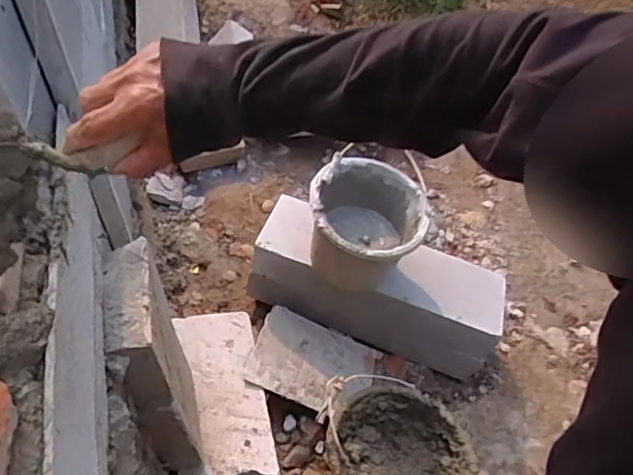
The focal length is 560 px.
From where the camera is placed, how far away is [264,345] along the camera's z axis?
123.7cm

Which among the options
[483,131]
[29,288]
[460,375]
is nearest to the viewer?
[483,131]

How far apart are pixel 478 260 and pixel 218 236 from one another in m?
0.748

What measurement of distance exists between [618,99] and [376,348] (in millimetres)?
1098

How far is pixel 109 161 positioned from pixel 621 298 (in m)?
0.367

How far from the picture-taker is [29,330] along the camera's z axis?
1.570ft

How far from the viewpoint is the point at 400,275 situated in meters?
1.244

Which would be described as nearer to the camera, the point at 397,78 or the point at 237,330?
the point at 397,78

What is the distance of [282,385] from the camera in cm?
122.0

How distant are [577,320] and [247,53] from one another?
4.660 ft

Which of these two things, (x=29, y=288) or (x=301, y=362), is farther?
(x=301, y=362)

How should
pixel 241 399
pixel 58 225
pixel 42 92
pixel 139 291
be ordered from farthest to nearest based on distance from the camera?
1. pixel 241 399
2. pixel 139 291
3. pixel 42 92
4. pixel 58 225

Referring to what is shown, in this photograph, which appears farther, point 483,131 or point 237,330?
point 237,330

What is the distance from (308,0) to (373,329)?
1410 millimetres

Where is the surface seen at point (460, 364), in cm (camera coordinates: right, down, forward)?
(34.6, 30.5, 133.7)

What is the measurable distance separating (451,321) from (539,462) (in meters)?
0.401

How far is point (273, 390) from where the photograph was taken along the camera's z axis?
3.985ft

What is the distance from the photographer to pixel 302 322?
1320 millimetres

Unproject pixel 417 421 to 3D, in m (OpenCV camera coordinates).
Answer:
(0.208, 0.377, 1.143)

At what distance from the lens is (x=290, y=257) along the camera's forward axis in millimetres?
1248

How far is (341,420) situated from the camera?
1123 millimetres

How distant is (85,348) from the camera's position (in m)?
0.603

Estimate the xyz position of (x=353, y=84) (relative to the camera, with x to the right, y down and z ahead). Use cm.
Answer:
(2.5, -10.4, 37.8)
